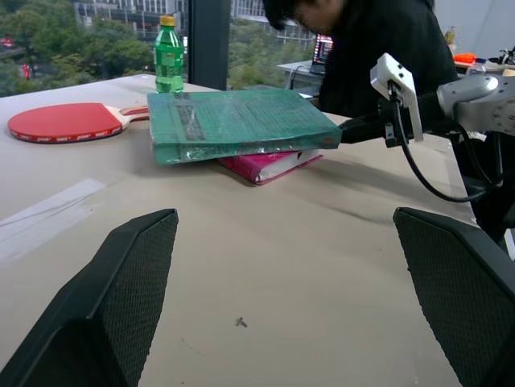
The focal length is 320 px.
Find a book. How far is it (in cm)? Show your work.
Pixel: (260, 169)
Edges: (270, 154), (272, 180)
Size in the image = sqrt((272 - 270)**2 + (180 - 154)**2) = 26 px
True size ~ 3.1 cm
Distance = focal length * true size / size in the image = 320 * 3.1 / 26 = 38.2 cm
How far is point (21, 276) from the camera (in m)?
0.22
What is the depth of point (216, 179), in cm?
37.9
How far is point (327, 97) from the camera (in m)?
0.86
